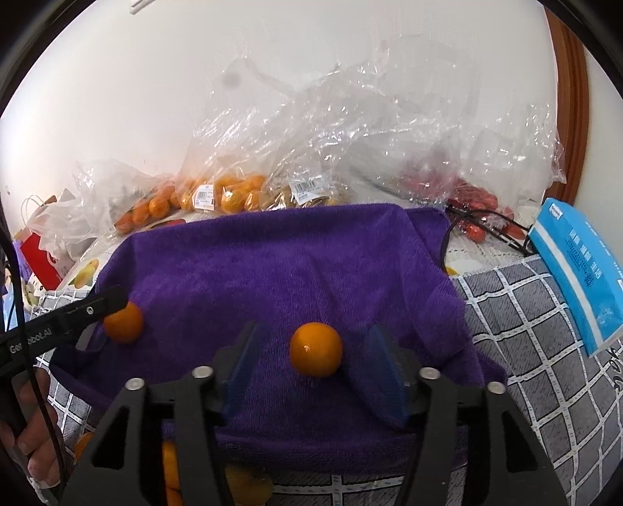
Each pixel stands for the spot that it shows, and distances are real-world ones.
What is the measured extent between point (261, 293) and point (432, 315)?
0.131m

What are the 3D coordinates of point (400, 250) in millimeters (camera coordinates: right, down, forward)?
(69, -12, 189)

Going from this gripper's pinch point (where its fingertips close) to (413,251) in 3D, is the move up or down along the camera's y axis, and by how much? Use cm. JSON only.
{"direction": "up", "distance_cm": 4.7}

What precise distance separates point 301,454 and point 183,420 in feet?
0.180

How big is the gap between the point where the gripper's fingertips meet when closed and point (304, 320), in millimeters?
41

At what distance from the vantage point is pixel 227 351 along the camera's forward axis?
0.087m

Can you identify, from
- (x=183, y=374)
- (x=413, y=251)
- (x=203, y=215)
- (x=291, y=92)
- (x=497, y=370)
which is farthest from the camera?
(x=203, y=215)

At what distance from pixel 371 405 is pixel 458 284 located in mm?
127

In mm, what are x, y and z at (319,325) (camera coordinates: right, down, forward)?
(1, 34, 133)

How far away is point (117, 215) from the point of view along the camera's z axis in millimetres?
285

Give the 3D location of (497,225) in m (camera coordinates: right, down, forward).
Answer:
(0.208, -0.046, 0.216)

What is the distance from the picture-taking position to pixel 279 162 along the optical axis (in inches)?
11.62

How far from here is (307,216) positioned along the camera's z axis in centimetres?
22.9

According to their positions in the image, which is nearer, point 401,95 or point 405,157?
point 401,95

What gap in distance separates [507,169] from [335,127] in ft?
0.800

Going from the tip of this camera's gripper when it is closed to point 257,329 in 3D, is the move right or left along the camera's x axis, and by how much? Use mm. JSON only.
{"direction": "left", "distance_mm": 28}

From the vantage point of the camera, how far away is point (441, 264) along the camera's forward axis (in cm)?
20.1

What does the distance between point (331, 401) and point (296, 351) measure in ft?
0.120

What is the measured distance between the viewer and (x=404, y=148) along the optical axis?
0.674 feet

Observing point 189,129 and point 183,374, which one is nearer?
point 183,374

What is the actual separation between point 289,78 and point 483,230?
0.338 meters

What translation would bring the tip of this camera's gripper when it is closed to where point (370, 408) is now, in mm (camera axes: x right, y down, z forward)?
(30, 44, -14)

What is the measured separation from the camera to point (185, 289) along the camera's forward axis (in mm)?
204

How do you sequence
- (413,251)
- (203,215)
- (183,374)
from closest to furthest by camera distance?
1. (183,374)
2. (413,251)
3. (203,215)

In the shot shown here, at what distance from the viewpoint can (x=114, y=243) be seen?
310 millimetres

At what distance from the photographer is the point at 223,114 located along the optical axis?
0.268 meters

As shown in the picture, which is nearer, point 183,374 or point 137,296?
point 183,374
